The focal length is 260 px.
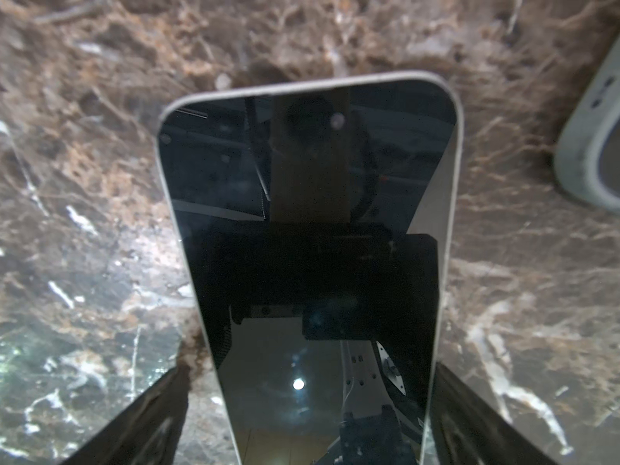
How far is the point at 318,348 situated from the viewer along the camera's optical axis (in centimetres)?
9.0

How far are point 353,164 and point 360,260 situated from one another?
0.089 ft

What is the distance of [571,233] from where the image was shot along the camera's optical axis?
0.258ft

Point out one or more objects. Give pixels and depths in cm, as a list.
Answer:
- phone [309,241]: 7.8 cm

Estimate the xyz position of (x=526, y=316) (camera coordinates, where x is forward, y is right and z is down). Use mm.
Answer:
(88, 73, 26)

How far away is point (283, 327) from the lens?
0.286 ft

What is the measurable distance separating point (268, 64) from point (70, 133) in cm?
5.5

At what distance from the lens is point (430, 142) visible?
69 millimetres

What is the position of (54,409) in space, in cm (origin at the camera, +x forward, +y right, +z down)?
(10.0, -9.9, 6.4)

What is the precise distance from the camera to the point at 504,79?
2.56 inches

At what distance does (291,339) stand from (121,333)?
2.30 inches

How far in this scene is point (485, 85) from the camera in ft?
0.21

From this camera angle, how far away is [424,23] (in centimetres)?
6.1

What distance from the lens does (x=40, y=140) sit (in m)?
0.07

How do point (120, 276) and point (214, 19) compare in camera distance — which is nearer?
point (214, 19)

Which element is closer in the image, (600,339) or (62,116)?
(62,116)

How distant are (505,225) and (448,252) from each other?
0.69 inches
